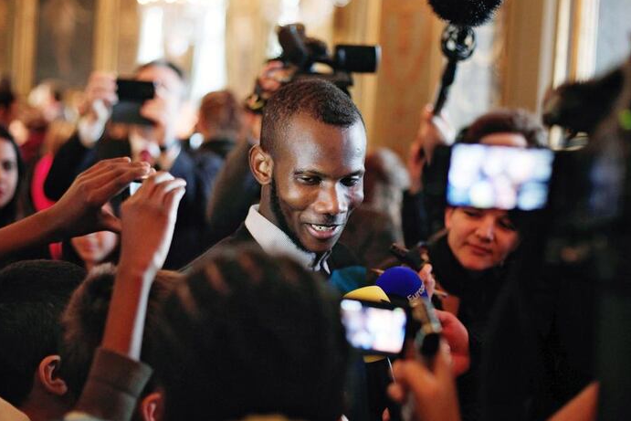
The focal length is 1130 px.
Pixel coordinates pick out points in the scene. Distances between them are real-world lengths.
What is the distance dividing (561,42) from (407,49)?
1.77 meters

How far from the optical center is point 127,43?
16.6 m

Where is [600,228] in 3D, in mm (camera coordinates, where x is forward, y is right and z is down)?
(1445, 364, 23)

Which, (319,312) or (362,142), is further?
(362,142)

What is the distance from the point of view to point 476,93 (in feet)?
19.8

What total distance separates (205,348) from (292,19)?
36.9 feet

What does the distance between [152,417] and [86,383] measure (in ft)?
0.37

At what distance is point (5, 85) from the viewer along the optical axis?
7.56 meters

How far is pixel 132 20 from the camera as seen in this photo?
54.3 ft

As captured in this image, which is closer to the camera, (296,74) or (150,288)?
(150,288)

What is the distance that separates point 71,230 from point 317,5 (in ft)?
29.4

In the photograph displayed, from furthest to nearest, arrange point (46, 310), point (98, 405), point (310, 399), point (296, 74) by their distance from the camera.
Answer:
point (296, 74)
point (46, 310)
point (98, 405)
point (310, 399)

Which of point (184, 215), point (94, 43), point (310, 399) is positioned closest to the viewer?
point (310, 399)

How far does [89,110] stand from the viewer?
426 cm

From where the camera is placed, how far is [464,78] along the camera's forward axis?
19.9 feet

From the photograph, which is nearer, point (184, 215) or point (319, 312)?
point (319, 312)

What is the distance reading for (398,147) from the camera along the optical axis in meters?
6.98

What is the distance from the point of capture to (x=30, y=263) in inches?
84.4

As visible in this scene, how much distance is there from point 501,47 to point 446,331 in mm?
3771

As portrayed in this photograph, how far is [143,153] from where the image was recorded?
14.1ft

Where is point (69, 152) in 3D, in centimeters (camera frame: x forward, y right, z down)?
(402, -87, -21)

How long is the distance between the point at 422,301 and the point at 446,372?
0.56 ft

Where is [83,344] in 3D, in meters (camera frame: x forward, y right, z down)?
(1.80, -0.37, 0.21)
